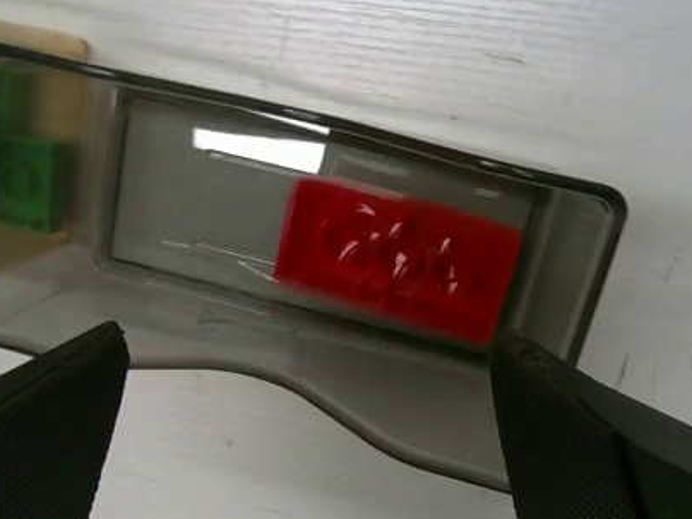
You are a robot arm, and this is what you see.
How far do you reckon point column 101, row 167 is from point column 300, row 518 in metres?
0.149 metres
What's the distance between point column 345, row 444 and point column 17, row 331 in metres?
0.119 metres
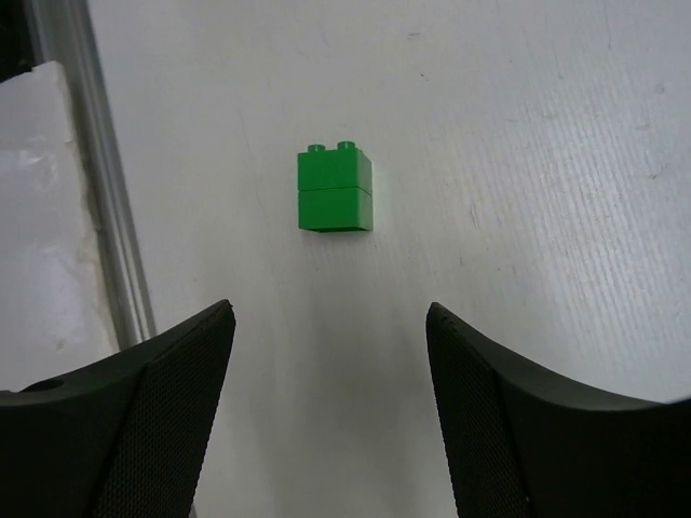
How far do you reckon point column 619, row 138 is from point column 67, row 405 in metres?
0.236 metres
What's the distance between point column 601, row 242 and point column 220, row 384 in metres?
0.184 metres
